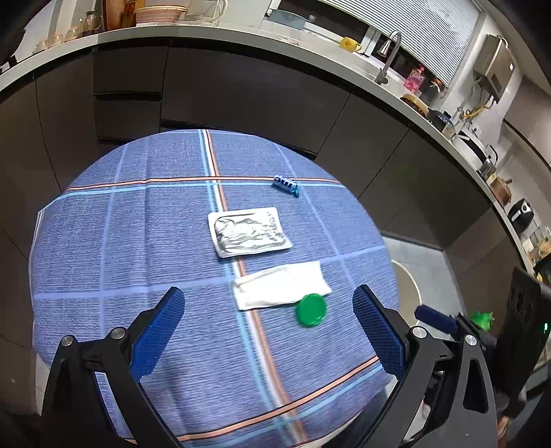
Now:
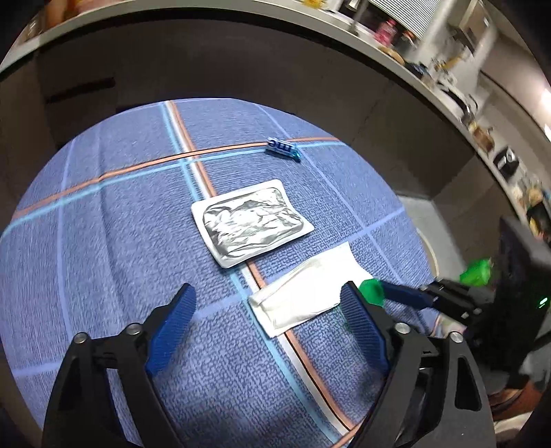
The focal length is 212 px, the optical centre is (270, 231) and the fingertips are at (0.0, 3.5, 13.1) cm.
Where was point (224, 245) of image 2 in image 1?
[224, 244]
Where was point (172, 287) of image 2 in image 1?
[183, 262]
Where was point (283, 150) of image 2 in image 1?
[285, 186]
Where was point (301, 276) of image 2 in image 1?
[271, 276]
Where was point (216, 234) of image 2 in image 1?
[221, 236]
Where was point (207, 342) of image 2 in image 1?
[197, 301]
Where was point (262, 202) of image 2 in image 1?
[258, 221]
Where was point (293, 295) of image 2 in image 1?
[263, 286]
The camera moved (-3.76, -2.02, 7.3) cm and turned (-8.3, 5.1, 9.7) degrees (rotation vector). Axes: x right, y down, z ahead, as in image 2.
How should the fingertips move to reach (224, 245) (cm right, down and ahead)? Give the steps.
In image 1: (224, 244)
Lens distortion: small
Without the rotation = (224, 244) rotated by (8.3, -5.1, -9.7) degrees = (204, 223)
Shift in y = 223 − 245 = -22 px
Pixels from centre = 223 − 231 = -8 px
Depth = (focal length × move down − pixels from centre × move ahead) ÷ shift = (212 × (-2.02) − (-8) × 7.3) ÷ (-22) = (-428.24 − (-58.4)) ÷ (-22) = -369.84 ÷ (-22) = 16.8 cm
Right of the camera ≈ -3.8 cm
Down from the camera ≈ 1.2 cm
Offset = (right, down, depth) − fingertips = (-3.8, 1.2, 16.8) − (0.0, 3.5, 13.1) = (-3.8, -2.3, 3.7) cm
Would closing now pinch that exact spot? no
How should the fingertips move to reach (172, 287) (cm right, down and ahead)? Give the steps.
In image 1: (183, 262)
Lens distortion: noticeable, but triangulation still works here
Without the rotation = (183, 262) rotated by (8.3, -5.1, -9.7) degrees = (166, 248)
Shift in y = 248 − 287 = -39 px
Pixels from centre = 248 − 231 = 17 px
Depth = (focal length × move down − pixels from centre × move ahead) ÷ shift = (212 × (-2.02) − 17 × 7.3) ÷ (-39) = (-428.24 − 124.1) ÷ (-39) = -552.34 ÷ (-39) = 14.2 cm
Right of the camera ≈ -7.3 cm
Down from the camera ≈ 4.2 cm
Offset = (right, down, depth) − fingertips = (-7.3, 4.2, 14.2) − (0.0, 3.5, 13.1) = (-7.3, 0.7, 1.1) cm
Would closing now pinch that exact spot? no
